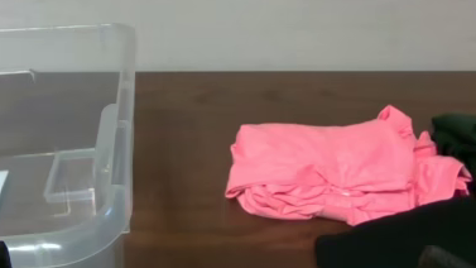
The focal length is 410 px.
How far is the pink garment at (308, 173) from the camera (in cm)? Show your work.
Real span ≈ 19.2 cm
Edges: (229, 184), (443, 156)
Span in pixels = √((443 − 229)² + (184 − 156)²) = 216 px
Distance = focal length × real span / span in pixels = 410 × 19.2 / 216 = 36.4 cm
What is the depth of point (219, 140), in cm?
45.3
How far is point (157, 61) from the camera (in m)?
0.600
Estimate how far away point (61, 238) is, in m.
0.161
